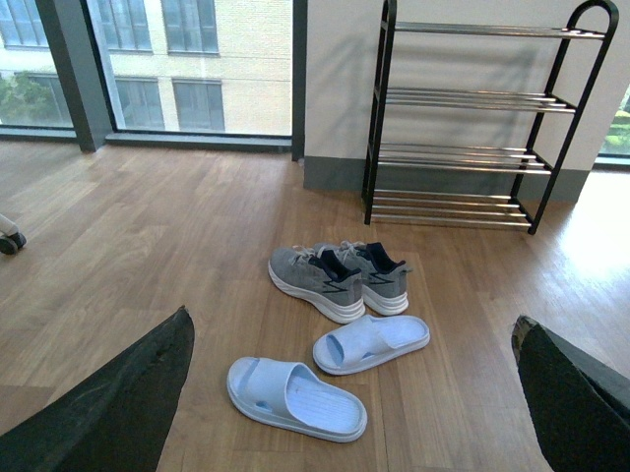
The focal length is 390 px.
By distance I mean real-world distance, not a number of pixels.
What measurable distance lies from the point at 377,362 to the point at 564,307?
0.469 m

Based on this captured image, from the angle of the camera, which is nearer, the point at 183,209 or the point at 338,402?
the point at 338,402

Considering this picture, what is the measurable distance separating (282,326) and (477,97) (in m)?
0.839

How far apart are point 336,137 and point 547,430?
1.222m

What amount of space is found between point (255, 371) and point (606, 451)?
610mm

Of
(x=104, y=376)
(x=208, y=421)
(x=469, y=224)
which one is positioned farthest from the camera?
(x=469, y=224)

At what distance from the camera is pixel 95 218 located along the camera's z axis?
1.179 m

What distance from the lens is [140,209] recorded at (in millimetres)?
1233

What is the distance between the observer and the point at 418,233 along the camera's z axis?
110.9 centimetres

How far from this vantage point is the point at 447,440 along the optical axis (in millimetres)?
599

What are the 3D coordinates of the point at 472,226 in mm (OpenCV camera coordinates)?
(464, -44, 1143)

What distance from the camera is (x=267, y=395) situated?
0.607m

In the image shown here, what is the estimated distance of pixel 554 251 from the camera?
40.74 inches

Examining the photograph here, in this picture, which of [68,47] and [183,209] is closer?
[183,209]

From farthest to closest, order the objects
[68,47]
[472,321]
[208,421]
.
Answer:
[68,47]
[472,321]
[208,421]

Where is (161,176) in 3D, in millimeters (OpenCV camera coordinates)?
(-570, -244, 1467)

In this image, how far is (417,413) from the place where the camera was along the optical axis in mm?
637

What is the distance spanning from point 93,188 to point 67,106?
561mm

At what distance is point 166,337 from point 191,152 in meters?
1.739

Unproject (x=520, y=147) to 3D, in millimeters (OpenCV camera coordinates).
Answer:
(645, -296, 1221)

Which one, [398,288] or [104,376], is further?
[398,288]

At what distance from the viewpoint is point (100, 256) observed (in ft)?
3.287

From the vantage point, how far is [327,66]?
1140mm
